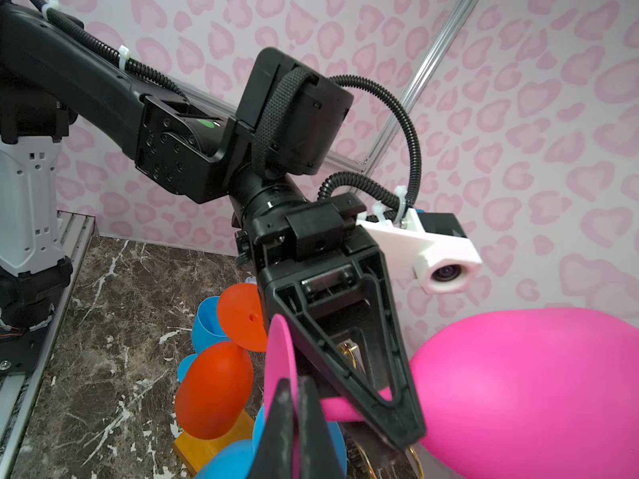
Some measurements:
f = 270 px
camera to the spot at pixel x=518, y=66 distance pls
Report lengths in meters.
0.653 m
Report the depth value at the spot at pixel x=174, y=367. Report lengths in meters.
0.510 m
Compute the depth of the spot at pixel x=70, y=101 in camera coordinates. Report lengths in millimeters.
217 mm
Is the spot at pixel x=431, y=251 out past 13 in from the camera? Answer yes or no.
no
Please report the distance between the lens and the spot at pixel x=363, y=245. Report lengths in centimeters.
14.8 cm
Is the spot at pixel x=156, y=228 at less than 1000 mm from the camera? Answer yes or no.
yes
